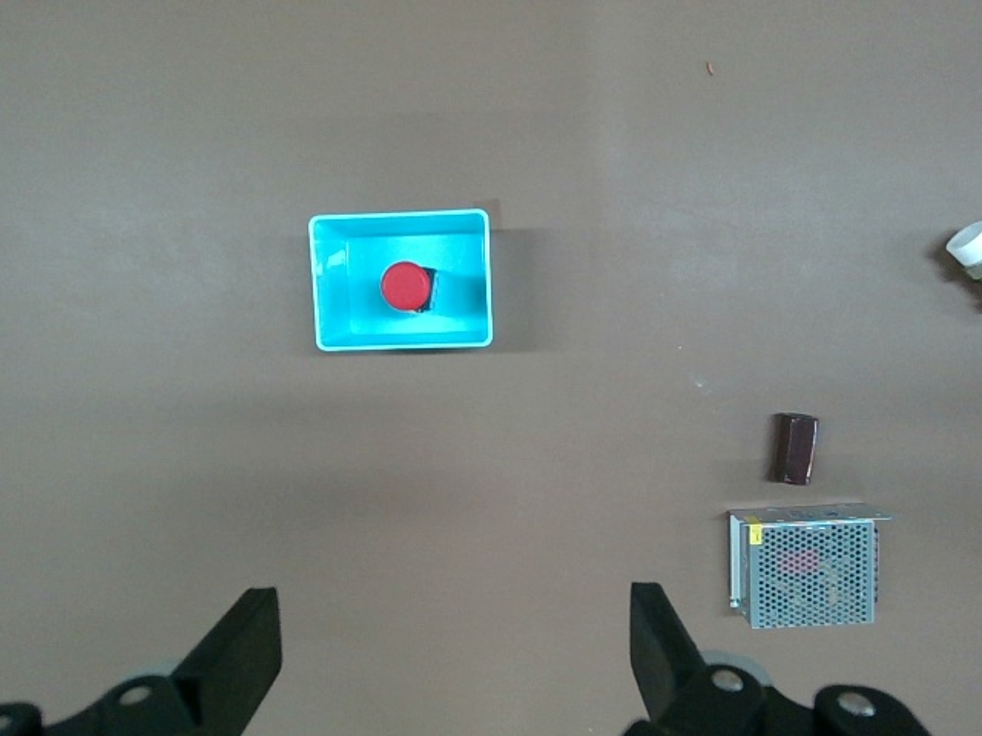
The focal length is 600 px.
### Check whether the width of the red button at (405,285) is under 70 mm.
yep

### Tell me the distance from the viewpoint to the red button at (405,285). Measure in mm.
469

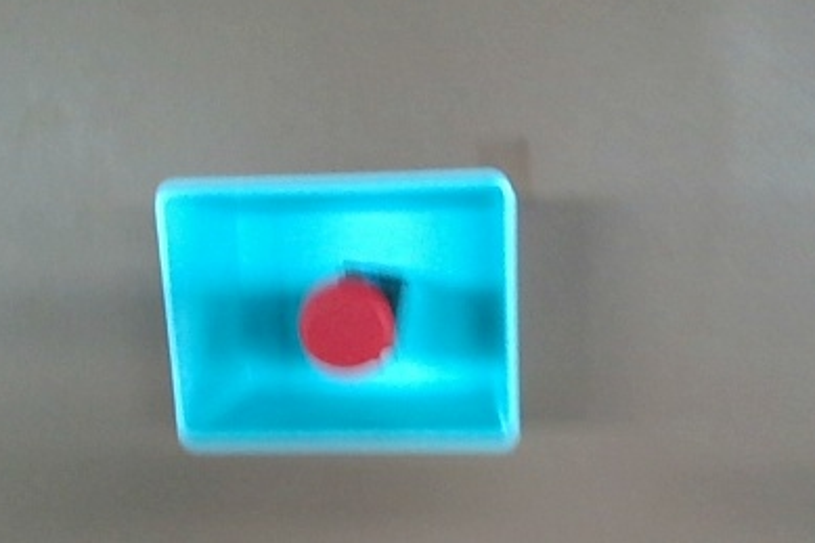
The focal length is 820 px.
### Tell me the distance from the viewpoint to the blue box at (466,307). Measure in mm.
398

